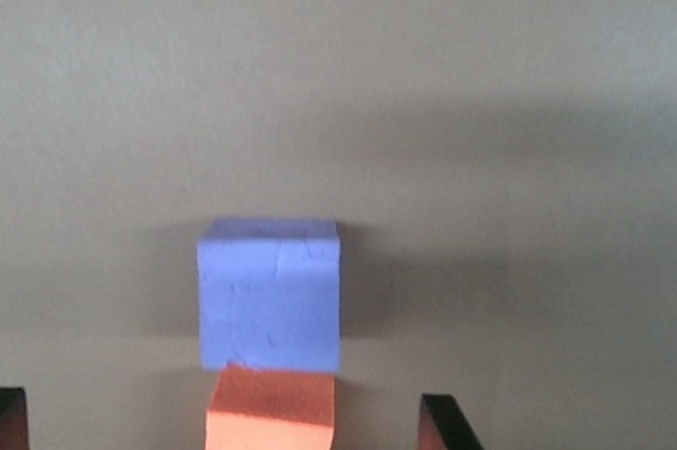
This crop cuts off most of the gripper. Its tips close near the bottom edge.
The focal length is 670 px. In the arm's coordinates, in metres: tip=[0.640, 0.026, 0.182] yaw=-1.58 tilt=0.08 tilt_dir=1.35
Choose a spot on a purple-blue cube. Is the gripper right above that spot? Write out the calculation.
Purple-blue cube: pixel (269, 271)
Spot straight below the gripper: (265, 301)
Error right in the picture ≈ 0.002 m
Error up in the picture ≈ 0.014 m
Picture right, in the arm's axes = (cos(yaw), sin(yaw)) = (cos(-1.58), sin(-1.58)) = (-0.009, -1.000)
Picture up, in the arm's axes = (-sin(yaw), cos(yaw)) = (1.000, -0.009)
Move = error right * picture right + error up * picture up = 0.002 * (-0.009, -1.000) + 0.014 * (1.000, -0.009) = (0.014, -0.002) m
Goal = tip + move = (0.640, 0.026) + (0.014, -0.002) = (0.654, 0.024) m
Distance to move = sqrt(0.014^2 + (-0.002)^2) = 0.014 m
Lined up (within 0.02 m)? 0.014 < 0.02, so yes
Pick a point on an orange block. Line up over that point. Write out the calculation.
Orange block: pixel (269, 416)
Spot straight below the gripper: (265, 301)
Error right in the picture ≈ 0.001 m
Error up in the picture ≈ -0.052 m
Picture right, in the arm's axes = (cos(yaw), sin(yaw)) = (cos(-1.58), sin(-1.58)) = (-0.009, -1.000)
Picture up, in the arm's axes = (-sin(yaw), cos(yaw)) = (1.000, -0.009)
Move = error right * picture right + error up * picture up = 0.001 * (-0.009, -1.000) + (-0.052) * (1.000, -0.009) = (-0.052, -0.001) m
Goal = tip + move = (0.640, 0.026) + (-0.052, -0.001) = (0.588, 0.025) m
Distance to move = sqrt((-0.052)^2 + (-0.001)^2) = 0.052 m
Lined up before moving (within 0.02 m)? 0.052 >= 0.02, so no
